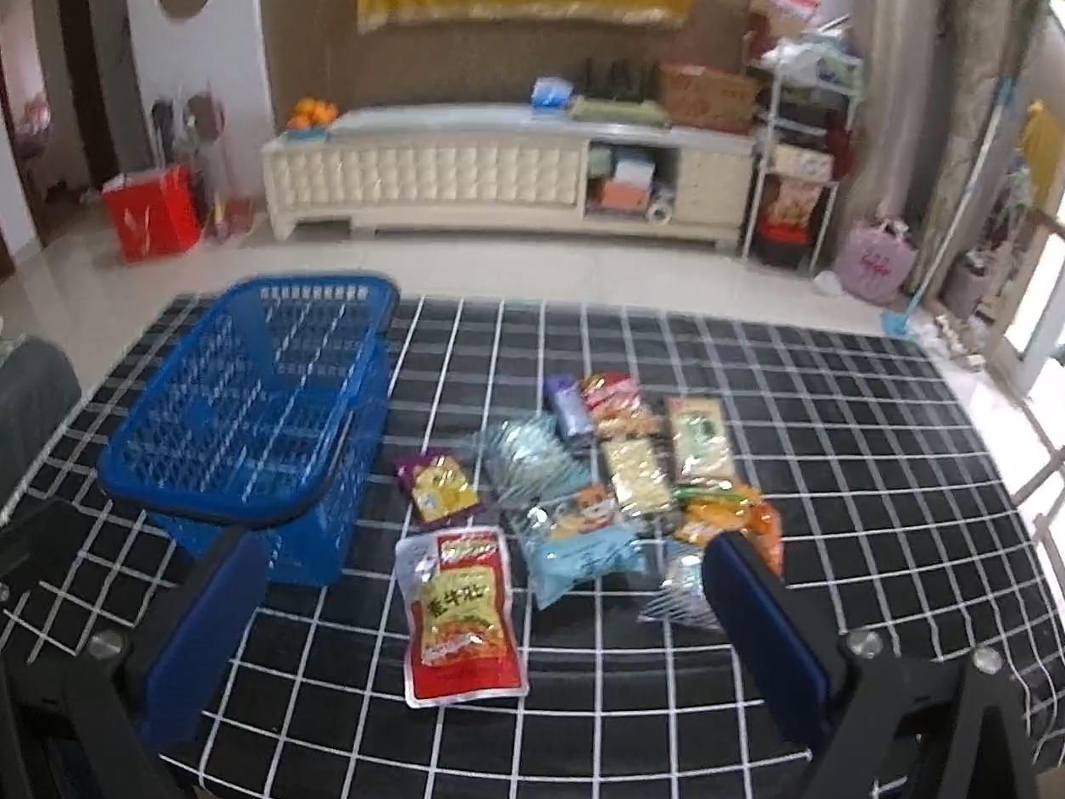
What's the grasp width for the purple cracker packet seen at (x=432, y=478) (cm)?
roughly 5.1 cm
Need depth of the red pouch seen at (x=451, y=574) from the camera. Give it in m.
roughly 0.347 m
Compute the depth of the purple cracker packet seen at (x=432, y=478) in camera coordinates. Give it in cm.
roughly 42.1 cm
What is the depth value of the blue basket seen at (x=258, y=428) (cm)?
roughly 47.4 cm
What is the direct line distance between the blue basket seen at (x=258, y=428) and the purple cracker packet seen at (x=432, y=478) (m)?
roughly 0.189 m
